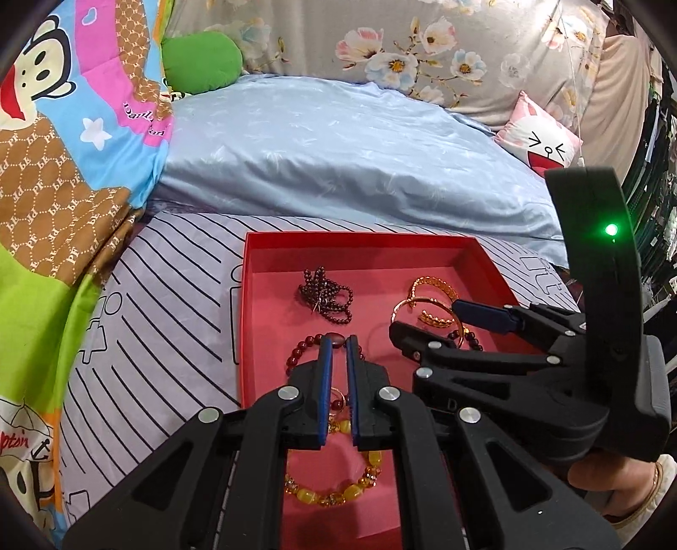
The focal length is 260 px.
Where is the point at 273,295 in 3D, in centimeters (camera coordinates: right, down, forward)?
(-5.8, 1.8, 22.4)

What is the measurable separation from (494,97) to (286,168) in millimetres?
1151

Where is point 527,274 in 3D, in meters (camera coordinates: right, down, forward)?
(0.289, 0.000, 0.322)

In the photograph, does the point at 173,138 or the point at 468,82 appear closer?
the point at 173,138

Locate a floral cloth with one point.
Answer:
(423,46)

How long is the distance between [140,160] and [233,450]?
0.396 meters

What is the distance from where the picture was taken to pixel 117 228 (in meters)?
0.237

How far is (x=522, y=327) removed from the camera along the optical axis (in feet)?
0.470

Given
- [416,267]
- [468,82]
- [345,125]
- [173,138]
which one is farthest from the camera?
[468,82]

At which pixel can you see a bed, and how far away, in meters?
(169,322), 0.186 meters

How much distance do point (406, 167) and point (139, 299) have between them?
0.411 meters

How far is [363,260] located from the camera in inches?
9.98

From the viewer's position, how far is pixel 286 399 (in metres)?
0.072

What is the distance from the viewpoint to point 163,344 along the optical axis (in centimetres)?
17.2

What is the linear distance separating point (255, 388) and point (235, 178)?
11.30 inches

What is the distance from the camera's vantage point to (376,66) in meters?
0.808

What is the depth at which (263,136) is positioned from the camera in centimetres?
37.3

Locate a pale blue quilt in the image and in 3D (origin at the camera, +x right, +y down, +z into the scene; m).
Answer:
[360,160], at (0.033, -0.174, 0.369)

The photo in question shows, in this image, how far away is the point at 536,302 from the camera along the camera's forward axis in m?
0.286

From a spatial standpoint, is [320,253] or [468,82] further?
[468,82]
